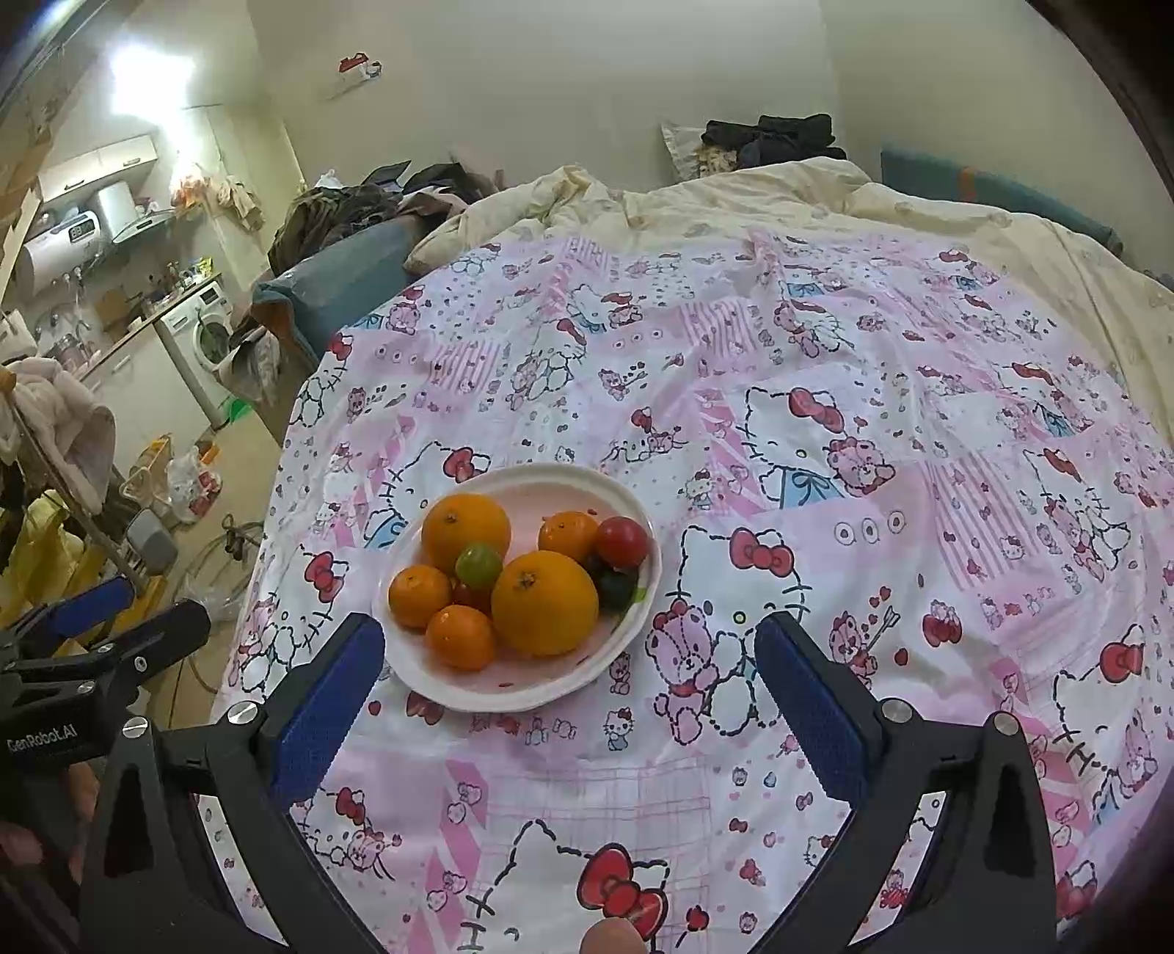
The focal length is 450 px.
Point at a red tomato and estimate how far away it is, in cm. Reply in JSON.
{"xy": [622, 541], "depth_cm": 26.7}
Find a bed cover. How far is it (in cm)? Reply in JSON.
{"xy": [844, 353], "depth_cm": 37.5}
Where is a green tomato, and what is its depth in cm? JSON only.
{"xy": [479, 566], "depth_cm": 26.9}
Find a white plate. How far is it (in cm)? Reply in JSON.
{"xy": [514, 694], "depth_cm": 23.1}
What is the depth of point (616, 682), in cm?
23.6
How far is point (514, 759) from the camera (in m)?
0.215
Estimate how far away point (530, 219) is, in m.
0.839
